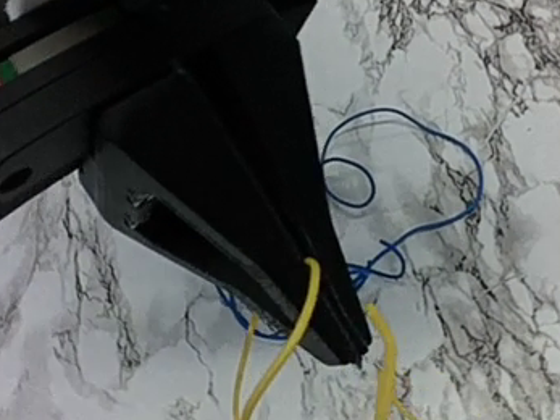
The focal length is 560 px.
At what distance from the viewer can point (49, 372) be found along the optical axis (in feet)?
0.959

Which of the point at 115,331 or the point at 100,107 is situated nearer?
the point at 100,107

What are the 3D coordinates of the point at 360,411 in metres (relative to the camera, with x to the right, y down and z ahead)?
(0.037, 0.094, 0.248)

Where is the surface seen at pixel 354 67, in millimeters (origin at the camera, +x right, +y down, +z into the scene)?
(47, -91, 345)

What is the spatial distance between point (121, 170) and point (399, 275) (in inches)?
7.51

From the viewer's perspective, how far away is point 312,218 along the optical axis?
0.402 feet

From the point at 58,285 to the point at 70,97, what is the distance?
24.8 centimetres

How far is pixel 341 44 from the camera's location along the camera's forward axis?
0.356 m

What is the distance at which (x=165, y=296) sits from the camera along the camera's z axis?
0.298 meters

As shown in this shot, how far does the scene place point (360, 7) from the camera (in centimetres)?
36.9

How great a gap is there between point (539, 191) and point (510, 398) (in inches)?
4.44

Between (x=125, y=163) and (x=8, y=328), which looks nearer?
(x=125, y=163)

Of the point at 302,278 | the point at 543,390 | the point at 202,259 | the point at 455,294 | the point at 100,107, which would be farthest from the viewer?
the point at 455,294

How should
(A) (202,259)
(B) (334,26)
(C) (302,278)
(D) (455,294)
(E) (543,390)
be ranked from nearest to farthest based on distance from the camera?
(C) (302,278) < (A) (202,259) < (E) (543,390) < (D) (455,294) < (B) (334,26)

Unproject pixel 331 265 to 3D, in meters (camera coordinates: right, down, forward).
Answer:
(0.012, 0.013, 0.125)

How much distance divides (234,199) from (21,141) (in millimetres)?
44

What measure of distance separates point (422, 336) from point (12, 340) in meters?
0.237

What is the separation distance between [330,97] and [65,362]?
0.727ft

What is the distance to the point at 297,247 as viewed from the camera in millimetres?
121

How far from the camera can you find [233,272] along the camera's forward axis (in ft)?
0.464

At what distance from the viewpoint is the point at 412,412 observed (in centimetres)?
24.3

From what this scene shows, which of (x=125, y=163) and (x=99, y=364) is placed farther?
(x=99, y=364)

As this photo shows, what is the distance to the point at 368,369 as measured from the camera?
0.256 meters
